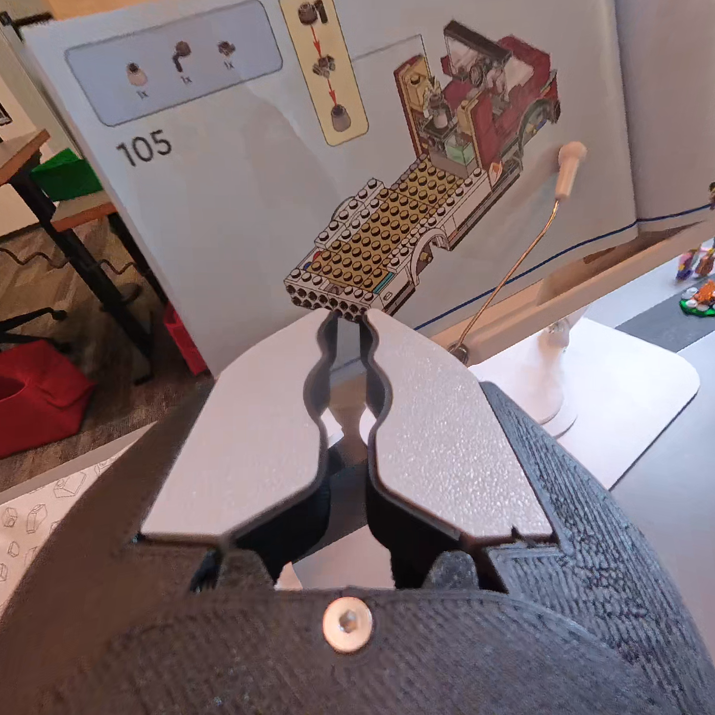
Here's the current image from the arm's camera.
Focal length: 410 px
[INFO] the point at (234, 321) depth: 0.14 meters
[INFO] Euclidean distance the point at (235, 244) to the point at (688, 595): 0.28 meters
[INFO] sensor-to-point at (235, 244) distance: 0.13 meters
[INFO] the point at (571, 389) / the point at (30, 302) distance: 3.16 meters
[INFO] deeper of the point at (633, 541) and the point at (571, 389): the point at (571, 389)
